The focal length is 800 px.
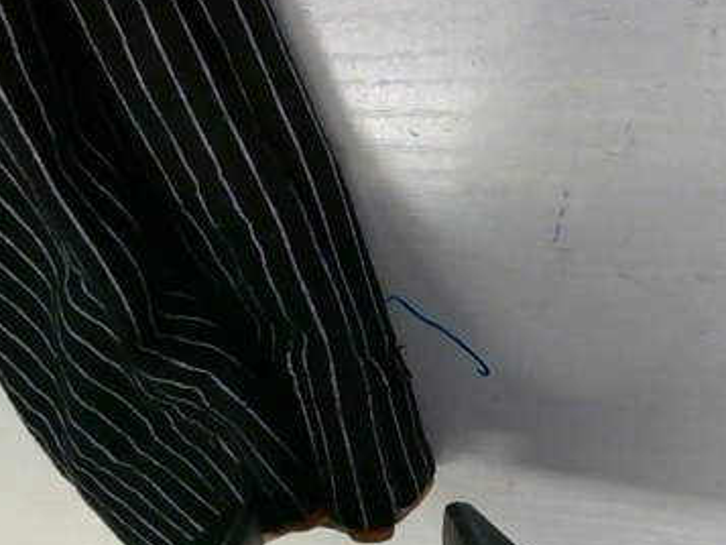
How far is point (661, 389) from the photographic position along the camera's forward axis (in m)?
0.13

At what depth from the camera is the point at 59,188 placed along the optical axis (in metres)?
0.13

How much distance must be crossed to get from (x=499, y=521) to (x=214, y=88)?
9.8cm

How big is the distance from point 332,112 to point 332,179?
0.43 inches

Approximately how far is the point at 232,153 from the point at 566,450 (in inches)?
3.06

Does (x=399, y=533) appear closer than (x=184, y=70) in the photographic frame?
No

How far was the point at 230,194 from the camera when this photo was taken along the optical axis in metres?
0.13

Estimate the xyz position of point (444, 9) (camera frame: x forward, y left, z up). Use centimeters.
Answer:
(11.7, -1.2, 3.7)

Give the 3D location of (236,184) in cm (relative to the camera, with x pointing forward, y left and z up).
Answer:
(12.6, 2.0, 1.4)

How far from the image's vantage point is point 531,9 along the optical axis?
11.3 cm

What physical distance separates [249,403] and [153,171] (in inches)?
1.62

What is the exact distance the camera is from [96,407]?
0.15m

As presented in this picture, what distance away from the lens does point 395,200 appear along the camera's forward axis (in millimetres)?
133

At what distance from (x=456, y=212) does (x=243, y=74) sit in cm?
4.0

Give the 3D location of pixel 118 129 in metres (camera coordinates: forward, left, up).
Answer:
(0.130, 0.039, 0.023)

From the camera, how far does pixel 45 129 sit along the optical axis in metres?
0.13

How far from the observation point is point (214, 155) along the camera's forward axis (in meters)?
0.12

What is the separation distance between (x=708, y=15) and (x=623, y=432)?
68 mm

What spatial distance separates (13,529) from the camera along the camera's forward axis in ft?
0.73
